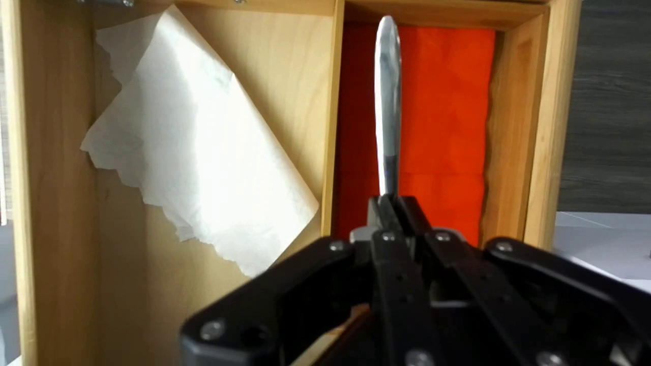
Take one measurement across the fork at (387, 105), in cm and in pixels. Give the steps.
Real size ~ 1.2 cm
Edge pixels: (375, 105), (401, 105)
Apparent size = 401 - 375 = 26 px
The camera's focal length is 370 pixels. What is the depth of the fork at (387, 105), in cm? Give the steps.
Depth = focal length * real size / apparent size = 370 * 1.2 / 26 = 17.1 cm
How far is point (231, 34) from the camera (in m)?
0.319
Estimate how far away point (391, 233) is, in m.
0.129
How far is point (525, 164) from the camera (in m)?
0.278
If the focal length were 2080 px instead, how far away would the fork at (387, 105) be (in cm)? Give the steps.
Depth = focal length * real size / apparent size = 2080 * 1.2 / 26 = 96.0 cm
